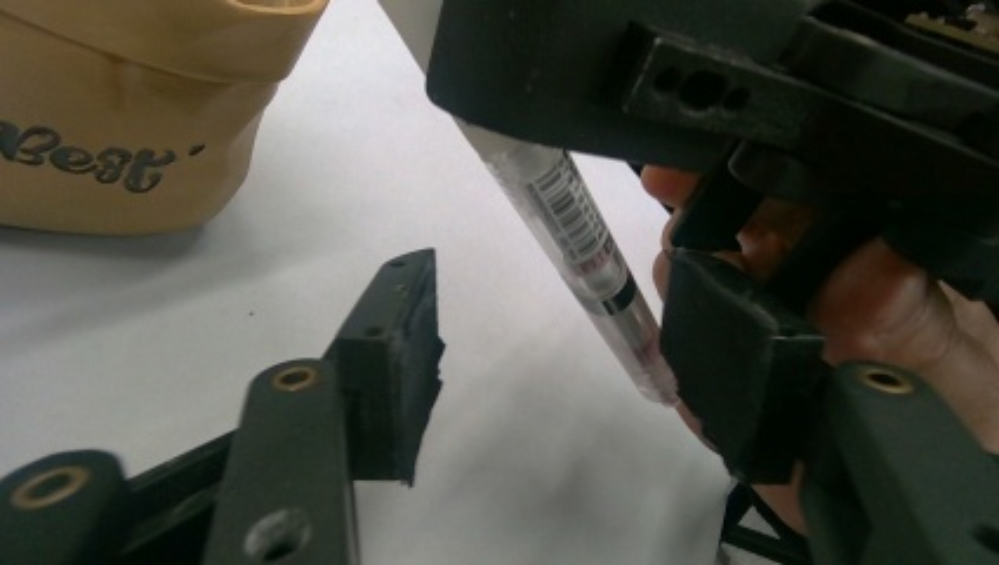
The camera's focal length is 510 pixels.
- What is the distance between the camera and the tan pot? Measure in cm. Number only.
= 9.9
